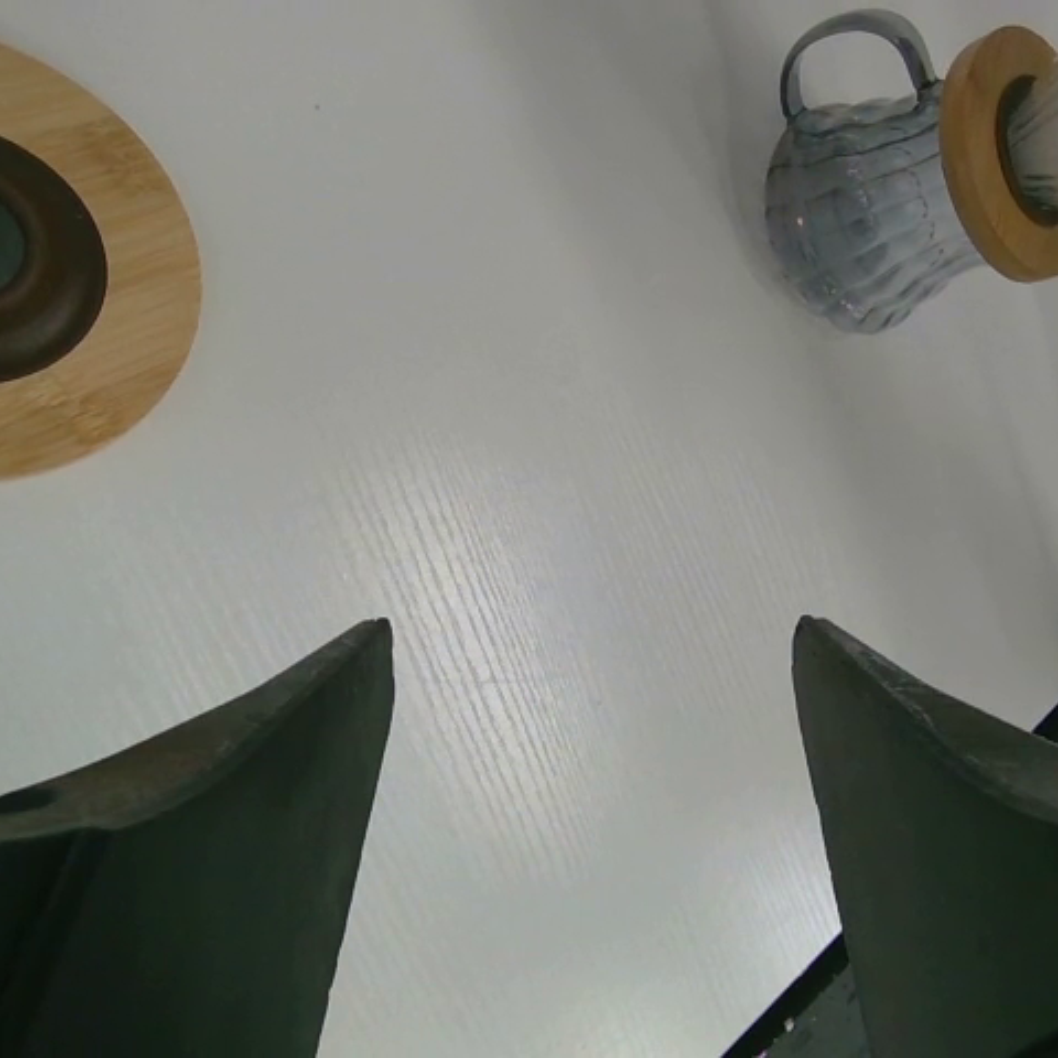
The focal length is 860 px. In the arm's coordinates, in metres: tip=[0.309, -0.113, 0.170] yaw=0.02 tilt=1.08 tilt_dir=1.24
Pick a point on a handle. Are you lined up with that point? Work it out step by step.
Handle: at (920, 76)
Where the gripper would land, going straight down: (333, 628)
Error right in the image ~ 0.205 m
Error up in the image ~ 0.220 m
Image right, in the arm's axes = (cos(yaw), sin(yaw)) = (cos(0.02), sin(0.02)) = (1.000, 0.020)
Image up, in the arm's axes = (-sin(yaw), cos(yaw)) = (-0.020, 1.000)
Move = error right * image right + error up * image up = 0.205 * (1.000, 0.020) + 0.220 * (-0.020, 1.000) = (0.201, 0.224) m
New position = tip + move = (0.309, -0.113) + (0.201, 0.224) = (0.510, 0.111) m
Distance to move = sqrt(0.201**2 + 0.224**2) = 0.301 m
Lined up (within 0.02 m)? 0.301 >= 0.02, so no
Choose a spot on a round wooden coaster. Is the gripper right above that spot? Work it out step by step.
Round wooden coaster: at (45, 419)
Where the gripper would land, going straight down: (333, 628)
Error right in the image ~ -0.084 m
Error up in the image ~ 0.058 m
Image right, in the arm's axes = (cos(yaw), sin(yaw)) = (cos(0.02), sin(0.02)) = (1.000, 0.020)
Image up, in the arm's axes = (-sin(yaw), cos(yaw)) = (-0.020, 1.000)
Move = error right * image right + error up * image up = -0.084 * (1.000, 0.020) + 0.058 * (-0.020, 1.000) = (-0.085, 0.056) m
New position = tip + move = (0.309, -0.113) + (-0.085, 0.056) = (0.224, -0.057) m
Distance to move = sqrt((-0.085)**2 + 0.056**2) = 0.102 m
Lined up (within 0.02 m)? 0.102 >= 0.02, so no
